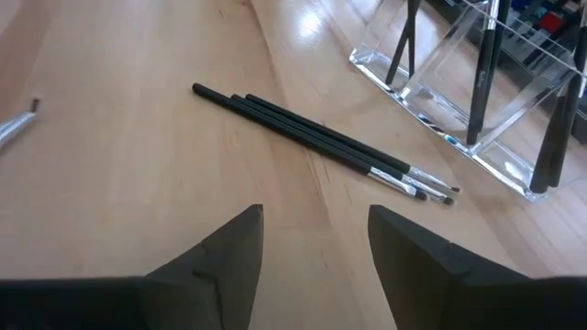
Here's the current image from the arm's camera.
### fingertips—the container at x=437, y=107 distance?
205 millimetres.

